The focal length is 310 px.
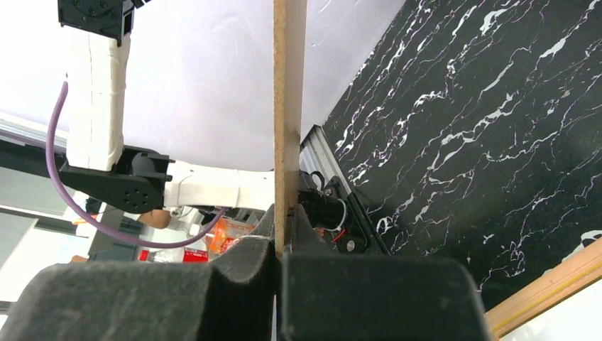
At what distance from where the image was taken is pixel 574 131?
0.324m

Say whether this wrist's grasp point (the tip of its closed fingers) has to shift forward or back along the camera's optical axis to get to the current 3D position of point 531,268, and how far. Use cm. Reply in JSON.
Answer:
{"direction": "forward", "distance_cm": 17.0}

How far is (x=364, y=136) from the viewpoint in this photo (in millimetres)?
641

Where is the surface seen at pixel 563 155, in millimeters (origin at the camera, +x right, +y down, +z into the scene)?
(281, -19, 326)

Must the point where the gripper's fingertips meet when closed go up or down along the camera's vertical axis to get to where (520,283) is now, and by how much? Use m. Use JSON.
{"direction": "down", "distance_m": 0.099}

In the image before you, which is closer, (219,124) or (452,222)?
(452,222)

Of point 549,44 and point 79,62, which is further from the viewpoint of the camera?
point 549,44

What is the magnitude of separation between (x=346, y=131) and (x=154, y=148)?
48.9 cm

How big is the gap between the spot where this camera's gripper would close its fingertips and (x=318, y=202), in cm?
39.6

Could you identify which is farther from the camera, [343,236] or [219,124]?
[219,124]

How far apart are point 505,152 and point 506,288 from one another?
0.161 m

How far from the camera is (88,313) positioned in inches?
1.15

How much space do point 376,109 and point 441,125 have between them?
6.91 inches

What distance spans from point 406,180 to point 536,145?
0.187 meters

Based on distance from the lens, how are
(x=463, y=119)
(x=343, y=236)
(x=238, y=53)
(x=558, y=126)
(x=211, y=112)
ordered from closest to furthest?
(x=558, y=126) < (x=463, y=119) < (x=343, y=236) < (x=238, y=53) < (x=211, y=112)

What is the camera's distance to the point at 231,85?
722 millimetres

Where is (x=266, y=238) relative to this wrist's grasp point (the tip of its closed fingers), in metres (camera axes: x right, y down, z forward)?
(-0.003, 0.003, -0.053)

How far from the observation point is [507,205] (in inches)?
14.09

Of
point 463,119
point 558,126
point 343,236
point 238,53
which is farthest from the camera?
point 238,53

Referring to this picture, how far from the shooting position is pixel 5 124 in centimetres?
66.8

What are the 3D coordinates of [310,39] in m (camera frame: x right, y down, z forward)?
(0.020, -0.303, 0.694)

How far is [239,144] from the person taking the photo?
0.825m

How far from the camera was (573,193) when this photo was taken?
0.308m

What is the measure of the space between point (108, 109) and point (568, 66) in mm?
548

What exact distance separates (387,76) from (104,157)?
52.9 cm

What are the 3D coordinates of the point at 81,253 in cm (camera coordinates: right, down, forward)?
(-185.9, 67.9, 257.8)

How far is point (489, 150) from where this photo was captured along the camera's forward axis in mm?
398
